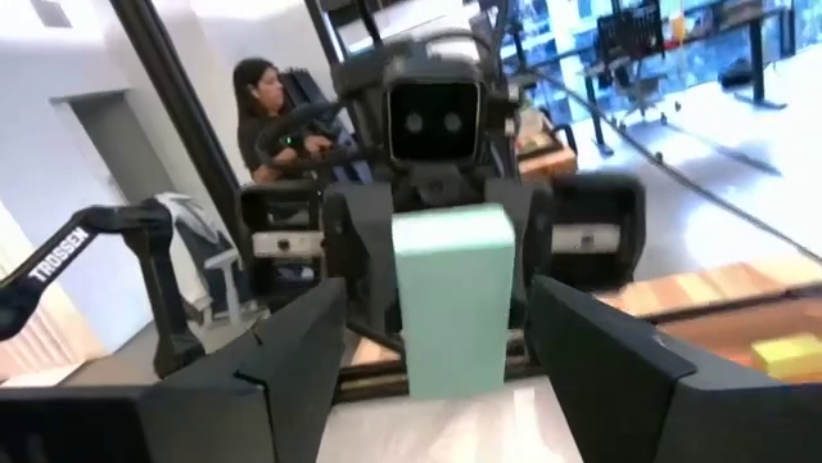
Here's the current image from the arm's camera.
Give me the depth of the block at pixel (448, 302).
It's about 0.114m away.
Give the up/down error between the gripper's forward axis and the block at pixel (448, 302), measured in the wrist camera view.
0.003m down.
